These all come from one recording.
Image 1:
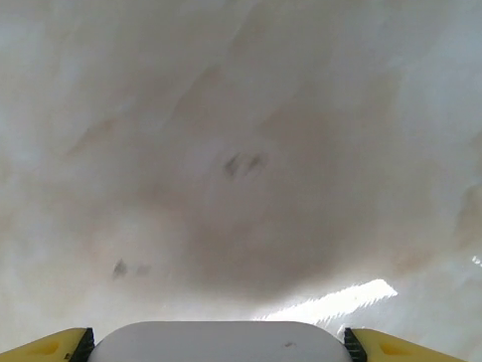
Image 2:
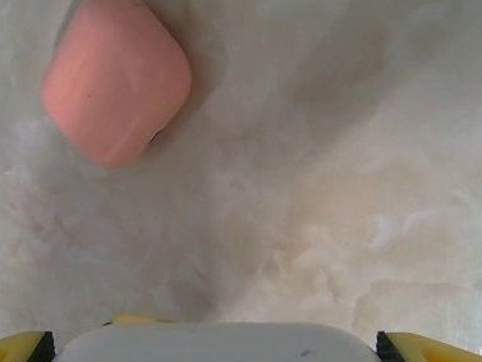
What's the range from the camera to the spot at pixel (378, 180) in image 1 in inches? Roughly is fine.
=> 5 in
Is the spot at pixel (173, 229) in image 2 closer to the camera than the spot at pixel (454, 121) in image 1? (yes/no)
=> No
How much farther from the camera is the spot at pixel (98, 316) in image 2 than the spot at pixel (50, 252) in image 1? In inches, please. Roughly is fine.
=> 5 in
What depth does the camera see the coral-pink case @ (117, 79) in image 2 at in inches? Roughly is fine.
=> 6 in
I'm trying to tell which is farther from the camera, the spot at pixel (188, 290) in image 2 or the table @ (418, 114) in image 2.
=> The spot at pixel (188, 290) in image 2
